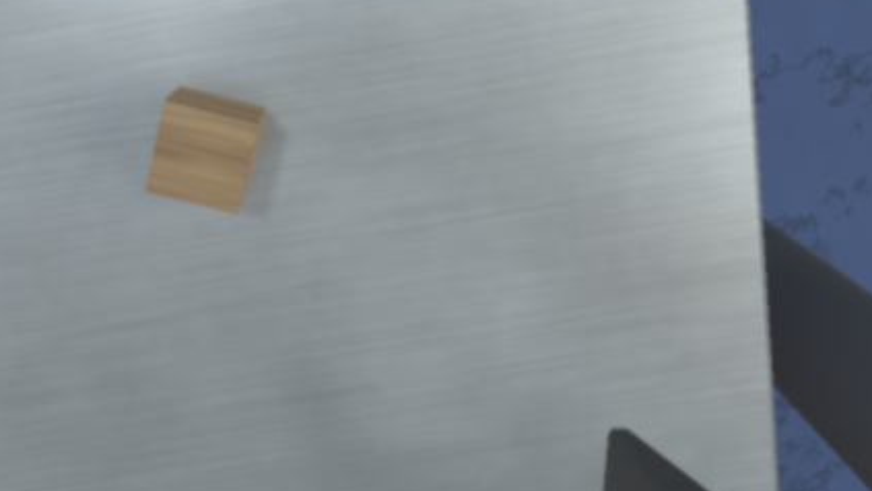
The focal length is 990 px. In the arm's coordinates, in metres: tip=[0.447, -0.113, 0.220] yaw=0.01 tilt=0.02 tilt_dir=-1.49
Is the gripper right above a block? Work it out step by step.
Block: pixel (205, 149)
Spot straight below the gripper: (313, 173)
Offset right in the image ~ -0.030 m
Offset up in the image ~ 0.013 m
Image right, in the arm's axes = (cos(yaw), sin(yaw)) = (cos(0.01), sin(0.01)) = (1.000, 0.010)
Image up, in the arm's axes = (-sin(yaw), cos(yaw)) = (-0.010, 1.000)
Move = offset right * image right + offset up * image up = -0.030 * (1.000, 0.010) + 0.013 * (-0.010, 1.000) = (-0.030, 0.013) m
New position = tip + move = (0.447, -0.113) + (-0.030, 0.013) = (0.417, -0.100) m
Distance to move = sqrt((-0.030)**2 + 0.013**2) = 0.033 m
Lined up (within 0.02 m)? 0.033 >= 0.02, so no
